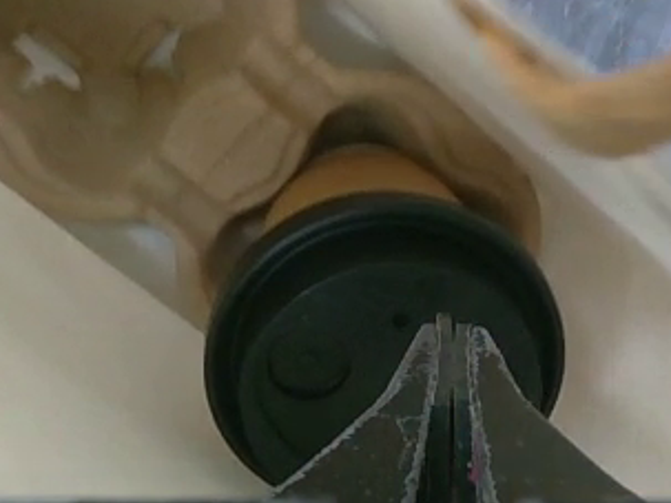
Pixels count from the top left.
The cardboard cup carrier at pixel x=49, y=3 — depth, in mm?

About 274 millimeters from the camera.

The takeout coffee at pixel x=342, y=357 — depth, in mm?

About 199 millimeters from the camera.

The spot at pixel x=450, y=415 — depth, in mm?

About 105 millimeters from the camera.

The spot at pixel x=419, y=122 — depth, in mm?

About 286 millimeters from the camera.

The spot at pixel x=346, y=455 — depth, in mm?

About 93 millimeters from the camera.

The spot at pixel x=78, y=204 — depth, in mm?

About 275 millimeters from the camera.

